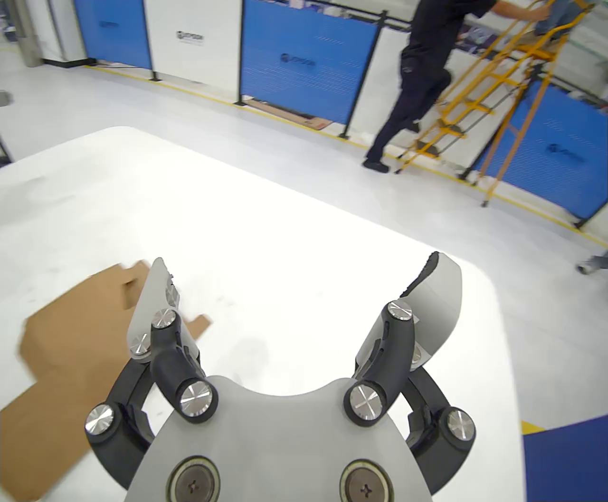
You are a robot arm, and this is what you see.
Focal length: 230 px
depth of pixel (259,200) (metres) ... 0.46
pixel (54,245) observed depth (metres) ... 0.33
pixel (288,152) vs pixel (88,450) farther ... pixel (288,152)
depth reading for pixel (273,44) (metres) ... 2.32
pixel (54,245) ↔ pixel (426,173) distance (metres) ... 2.52
lens-to-pixel (447,171) distance (metres) ... 2.21
camera range to pixel (426,173) (metres) ... 2.10
3D dist pixel (259,200) to pixel (273,44) (metres) ... 2.80
